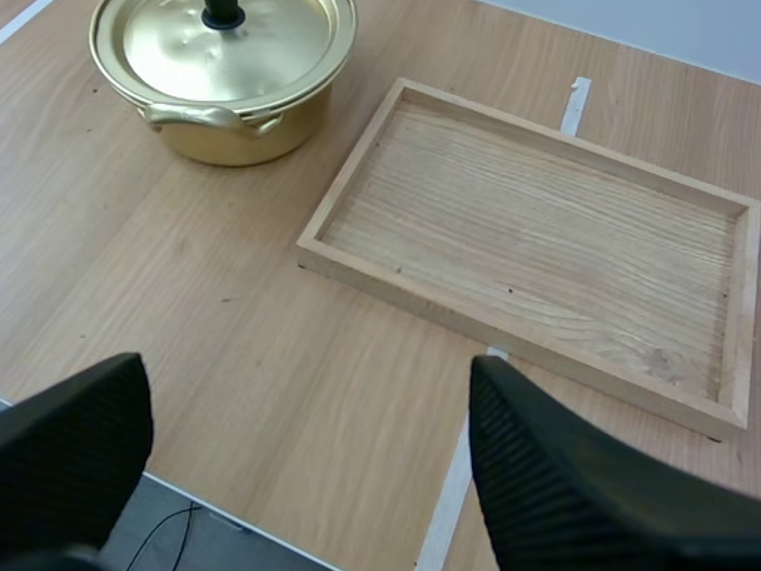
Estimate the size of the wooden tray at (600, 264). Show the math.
True size ≈ 25.8 cm
Edge pixels: (348, 160), (753, 326)
Size in the image = √((753 - 348)² + (326 - 160)²) = 438 px
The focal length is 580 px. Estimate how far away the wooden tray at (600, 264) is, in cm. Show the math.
Distance = focal length × true size / size in the image = 580 × 25.8 / 438 = 34.2 cm
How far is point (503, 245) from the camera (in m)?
0.365
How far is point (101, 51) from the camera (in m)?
0.353
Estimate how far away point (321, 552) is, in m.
0.275
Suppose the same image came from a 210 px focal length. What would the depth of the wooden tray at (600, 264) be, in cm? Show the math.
Distance = focal length × true size / size in the image = 210 × 25.8 / 438 = 12.4 cm
